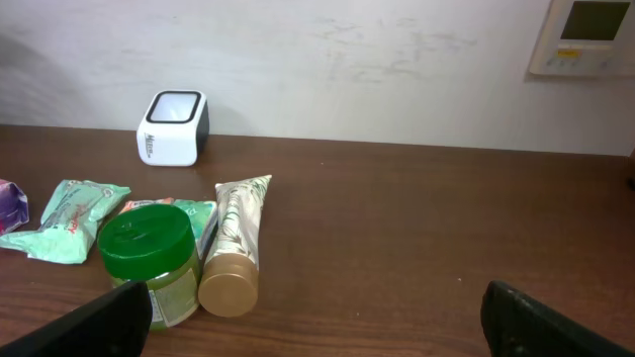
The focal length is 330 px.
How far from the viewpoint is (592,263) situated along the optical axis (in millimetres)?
365

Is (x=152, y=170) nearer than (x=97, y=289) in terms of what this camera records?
No

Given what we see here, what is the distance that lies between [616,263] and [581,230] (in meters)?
0.057

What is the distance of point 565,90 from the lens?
56.7 cm

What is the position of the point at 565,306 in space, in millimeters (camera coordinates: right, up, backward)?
(234, -121, -310)

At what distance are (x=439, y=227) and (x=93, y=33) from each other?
2.090 ft

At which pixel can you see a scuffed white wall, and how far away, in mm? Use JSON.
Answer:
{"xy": [397, 67], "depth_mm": 562}

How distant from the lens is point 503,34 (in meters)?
0.529

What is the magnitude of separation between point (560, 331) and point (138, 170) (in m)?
0.545

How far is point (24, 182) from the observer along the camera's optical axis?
456 mm

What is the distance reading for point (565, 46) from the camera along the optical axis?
52.1 cm

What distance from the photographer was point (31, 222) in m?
0.381

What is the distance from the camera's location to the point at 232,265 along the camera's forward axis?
26.8cm

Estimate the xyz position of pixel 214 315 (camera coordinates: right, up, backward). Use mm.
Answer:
(-90, -120, -285)

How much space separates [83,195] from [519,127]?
68.9 centimetres

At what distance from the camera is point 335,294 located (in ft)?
1.018

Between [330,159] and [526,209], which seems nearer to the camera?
[526,209]

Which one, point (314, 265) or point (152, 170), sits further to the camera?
point (152, 170)
